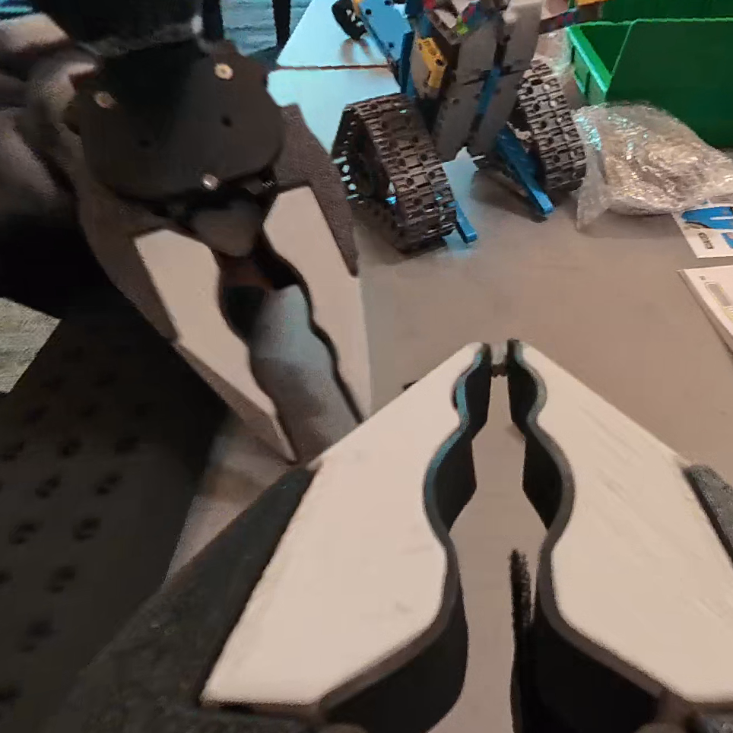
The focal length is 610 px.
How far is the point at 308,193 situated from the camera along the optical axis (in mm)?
268

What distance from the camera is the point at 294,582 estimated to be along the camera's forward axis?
0.257 ft

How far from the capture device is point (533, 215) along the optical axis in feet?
1.466

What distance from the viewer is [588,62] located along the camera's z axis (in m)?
0.534

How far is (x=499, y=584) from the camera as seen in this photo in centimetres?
23.2

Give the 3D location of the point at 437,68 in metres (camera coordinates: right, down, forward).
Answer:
(0.049, -0.172, 0.372)

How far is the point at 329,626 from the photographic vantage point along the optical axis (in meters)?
0.072

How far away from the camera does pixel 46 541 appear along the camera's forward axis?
26.3cm

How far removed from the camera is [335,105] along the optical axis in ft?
2.125

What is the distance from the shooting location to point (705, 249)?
0.385 meters
